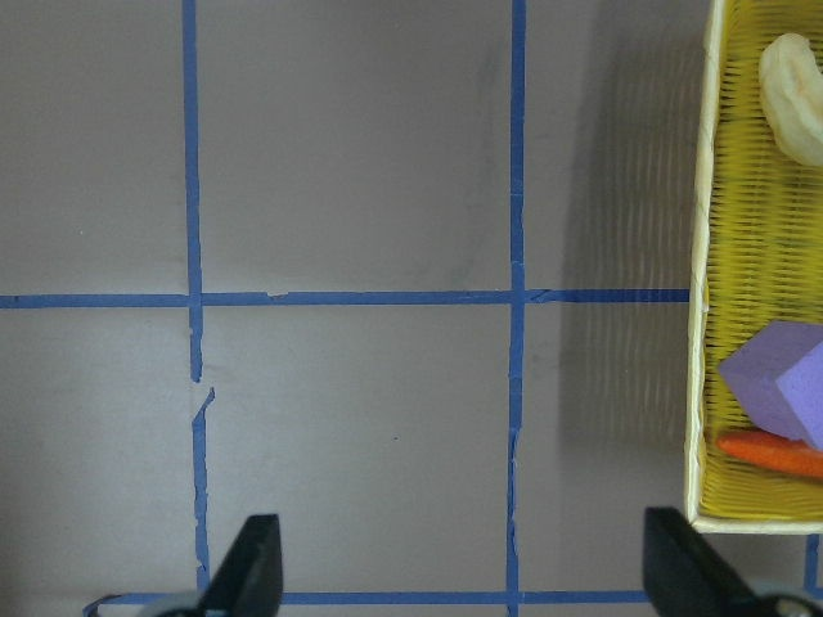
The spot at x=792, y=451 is 4 cm above the table.
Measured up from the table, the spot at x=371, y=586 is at 0 cm.
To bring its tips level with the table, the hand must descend 29 cm.
